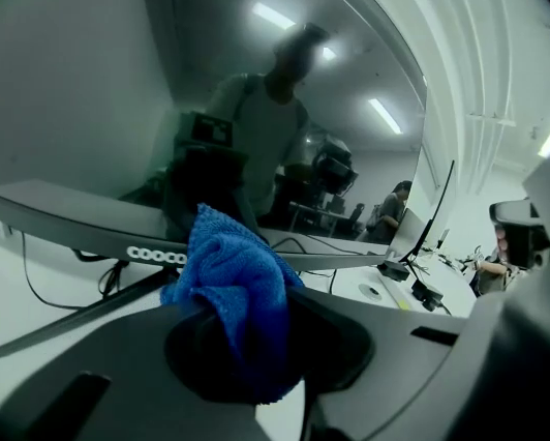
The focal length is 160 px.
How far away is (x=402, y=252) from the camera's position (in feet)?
2.47

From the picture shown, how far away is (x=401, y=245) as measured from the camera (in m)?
0.69

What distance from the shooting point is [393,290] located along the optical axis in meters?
0.38

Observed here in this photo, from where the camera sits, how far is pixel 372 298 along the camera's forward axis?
34.1 centimetres

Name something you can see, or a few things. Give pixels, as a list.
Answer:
- screen [138,95]
- cloth [235,277]

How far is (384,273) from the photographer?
39.7 centimetres
